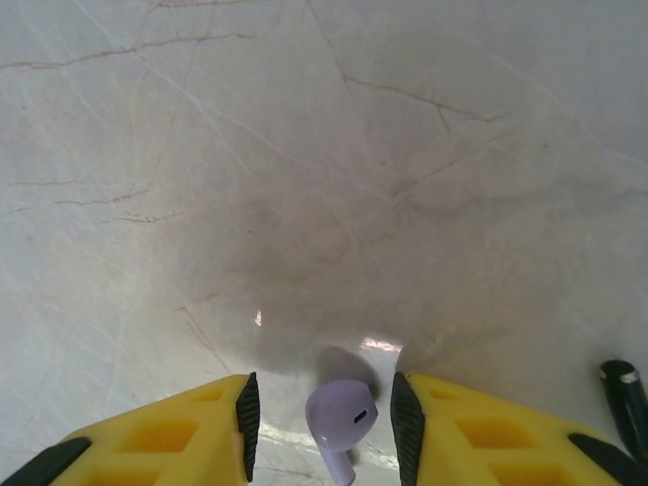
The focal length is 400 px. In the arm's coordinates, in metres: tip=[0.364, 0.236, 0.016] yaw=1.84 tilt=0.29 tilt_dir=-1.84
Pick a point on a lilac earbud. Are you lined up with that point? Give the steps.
Lilac earbud: at (340, 409)
Where the gripper would land: (325, 394)
Offset right in the picture: about 0.004 m
Offset up in the picture: about 0.000 m
Picture right, in the arm's axes = (cos(yaw), sin(yaw)) = (cos(1.84), sin(1.84)) = (-0.266, 0.964)
Picture up, in the arm's axes = (-sin(yaw), cos(yaw)) = (-0.964, -0.266)
Move = offset right * picture right + offset up * picture up = 0.004 * (-0.266, 0.964) + 0.000 * (-0.964, -0.266) = (-0.001, 0.004) m
New position = tip + move = (0.364, 0.236) + (-0.001, 0.004) = (0.363, 0.240) m
Distance to move = sqrt((-0.001)^2 + 0.004^2) = 0.004 m
Lined up (within 0.02 m)? 0.004 < 0.02, so yes
